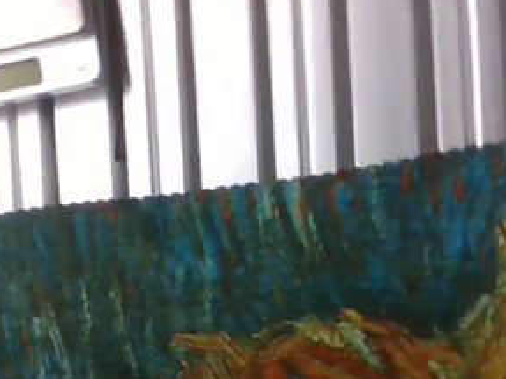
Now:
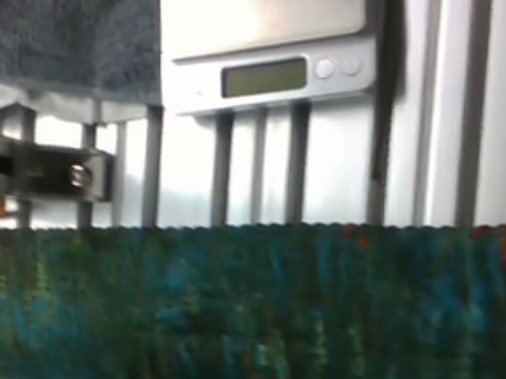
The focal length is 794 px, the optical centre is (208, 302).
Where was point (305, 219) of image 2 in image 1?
[62, 201]
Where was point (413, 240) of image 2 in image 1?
[152, 208]
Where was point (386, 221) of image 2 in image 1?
[131, 194]
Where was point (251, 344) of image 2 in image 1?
[26, 318]
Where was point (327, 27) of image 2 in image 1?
[52, 29]
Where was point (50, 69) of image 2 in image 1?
out of view
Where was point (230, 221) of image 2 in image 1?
out of view
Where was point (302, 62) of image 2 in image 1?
[36, 61]
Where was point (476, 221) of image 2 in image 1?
[202, 186]
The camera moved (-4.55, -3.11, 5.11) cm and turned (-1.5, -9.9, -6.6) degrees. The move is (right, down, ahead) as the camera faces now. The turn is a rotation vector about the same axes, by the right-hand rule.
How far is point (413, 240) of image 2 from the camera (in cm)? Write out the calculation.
Match in image 1: (152, 208)
Lens distortion: small
Corrected for the turn = (152, 208) rotated by (1.5, 9.9, 6.6) degrees = (302, 189)
Parallax in x = 302 - 413 = -111 px
Pixels from centre = 302 - 208 = 94 px
Depth = (focal length × move right - pixels from centre × move ahead) / parallax = (794 × (-4.55) - 94 × 5.11) / (-111) = (-3612.7 - 480.34) / (-111) = -4093.04 / (-111) = 36.9 cm
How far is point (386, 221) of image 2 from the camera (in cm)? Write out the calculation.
Match in image 1: (131, 194)
Lens distortion: small
Corrected for the turn = (131, 194) rotated by (1.5, 9.9, 6.6) degrees = (282, 173)
Parallax in x = 282 - 386 = -104 px
Pixels from centre = 282 - 208 = 74 px
Depth = (focal length × move right - pixels from centre × move ahead) / parallax = (794 × (-4.55) - 74 × 5.11) / (-104) = (-3612.7 - 378.14) / (-104) = -3990.84 / (-104) = 38.4 cm
